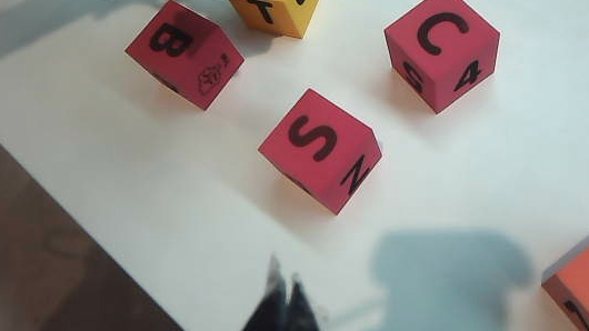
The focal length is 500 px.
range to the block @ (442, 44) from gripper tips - 23.7 cm
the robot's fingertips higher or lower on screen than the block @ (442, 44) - lower
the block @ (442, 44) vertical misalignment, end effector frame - down: 5.2 cm
